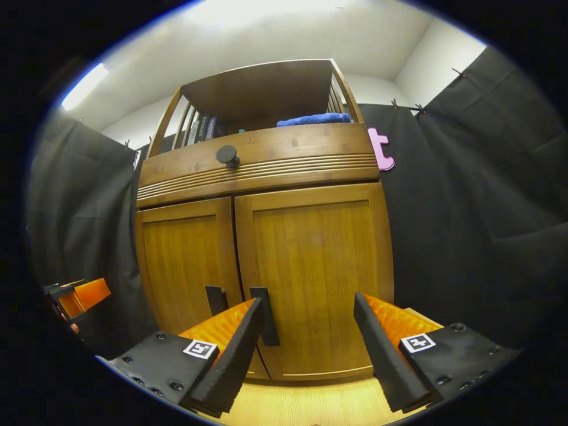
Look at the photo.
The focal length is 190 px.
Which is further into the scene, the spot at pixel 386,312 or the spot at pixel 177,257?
The spot at pixel 177,257.

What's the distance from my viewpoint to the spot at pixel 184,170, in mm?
352 mm.

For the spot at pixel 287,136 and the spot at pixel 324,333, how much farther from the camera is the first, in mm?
67 mm.

